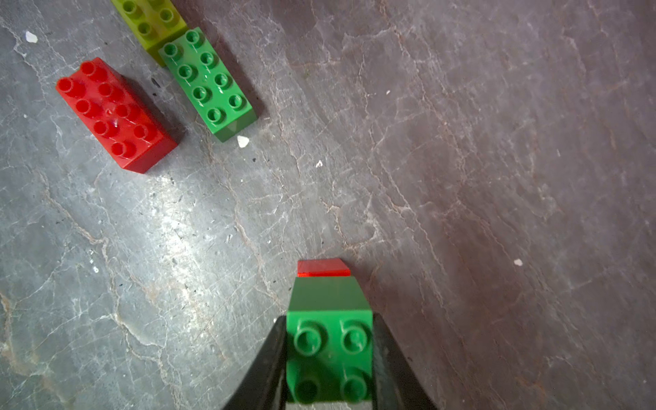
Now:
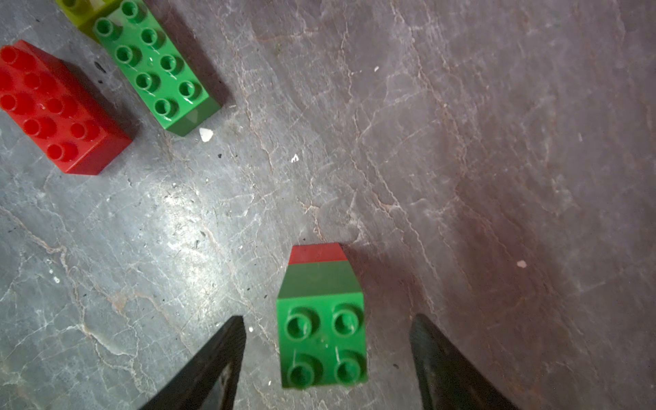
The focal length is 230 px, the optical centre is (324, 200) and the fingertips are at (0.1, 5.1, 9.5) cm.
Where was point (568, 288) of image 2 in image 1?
[560, 286]
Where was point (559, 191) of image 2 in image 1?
[545, 198]
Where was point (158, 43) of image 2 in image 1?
[213, 64]
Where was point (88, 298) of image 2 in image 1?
[124, 288]
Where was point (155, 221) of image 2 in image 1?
[193, 216]
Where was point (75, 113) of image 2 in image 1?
[138, 118]
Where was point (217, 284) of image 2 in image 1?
[246, 276]
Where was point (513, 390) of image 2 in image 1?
[519, 384]
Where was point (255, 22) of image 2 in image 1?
[288, 51]
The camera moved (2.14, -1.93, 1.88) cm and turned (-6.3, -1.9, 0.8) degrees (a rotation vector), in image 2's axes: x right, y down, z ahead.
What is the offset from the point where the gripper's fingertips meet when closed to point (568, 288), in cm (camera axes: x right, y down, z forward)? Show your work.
In image 1: (560, 286)
Lens distortion: small
With the camera's turn undone = (560, 286) rotated by (6.3, 1.9, -0.8) degrees = (569, 257)
Shift in y = 257 - 288 = -31 px
Pixels from centre = 257 - 200 = 57 px
Depth = (focal length × move down - pixels from centre × move ahead) / shift = (230 × (-1.93) - 57 × 1.88) / (-31) = (-443.9 - 107.16) / (-31) = -551.06 / (-31) = 17.8 cm
Right of the camera ≈ 18.9 cm
Down from the camera ≈ 6.4 cm
Offset = (right, down, depth) - fingertips = (18.9, 6.4, 17.8) - (0.1, 5.1, 9.5) = (18.8, 1.3, 8.3) cm
Is that point where the fingertips would close? no
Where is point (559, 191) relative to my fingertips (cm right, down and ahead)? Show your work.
In image 1: (545, 198)
Lens distortion: small
With the camera's turn undone = (545, 198) rotated by (6.3, 1.9, -0.8) degrees = (562, 169)
Shift in y = 169 - 191 = -22 px
Pixels from centre = 169 - 200 = -31 px
Depth = (focal length × move down - pixels from centre × move ahead) / shift = (230 × (-1.93) - (-31) × 1.88) / (-22) = (-443.9 - (-58.28)) / (-22) = -385.62 / (-22) = 17.5 cm
Right of the camera = (x - centre x) × depth / focal length = (559 - 324) × 17.5 / 230 = 17.9 cm
Down from the camera = (y - centre y) × depth / focal length = (191 - 200) × 17.5 / 230 = -0.7 cm
Offset = (right, down, depth) - fingertips = (17.9, -0.7, 17.5) - (0.1, 5.1, 9.5) = (17.8, -5.8, 8.0) cm
Is that point where the fingertips would close? no
